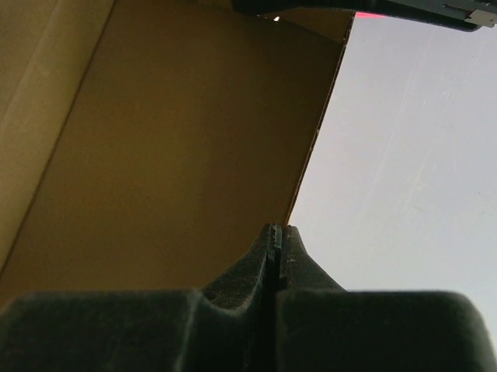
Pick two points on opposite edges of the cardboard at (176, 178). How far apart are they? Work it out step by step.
Physical size ~ 12.0 cm
Endpoints: (63, 130), (277, 222)
Apparent size = sqrt((277 - 63)**2 + (222 - 130)**2) = 233 px
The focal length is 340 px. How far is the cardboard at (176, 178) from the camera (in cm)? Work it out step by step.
Depth = focal length * physical size / apparent size = 340 * 12.0 / 233 = 17.5 cm
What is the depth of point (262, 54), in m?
0.175
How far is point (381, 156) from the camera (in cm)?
58.5
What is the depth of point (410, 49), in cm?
53.5
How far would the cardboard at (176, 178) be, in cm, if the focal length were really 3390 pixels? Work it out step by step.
Depth = focal length * physical size / apparent size = 3390 * 12.0 / 233 = 174.6 cm
